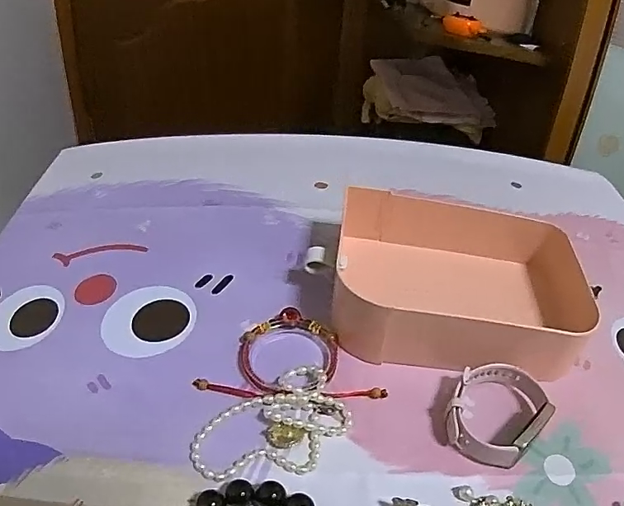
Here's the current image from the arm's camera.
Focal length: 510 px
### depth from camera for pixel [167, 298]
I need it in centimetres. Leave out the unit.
35

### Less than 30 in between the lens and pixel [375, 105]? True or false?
false

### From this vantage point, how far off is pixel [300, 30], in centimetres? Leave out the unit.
144

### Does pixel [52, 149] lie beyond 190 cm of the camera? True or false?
false

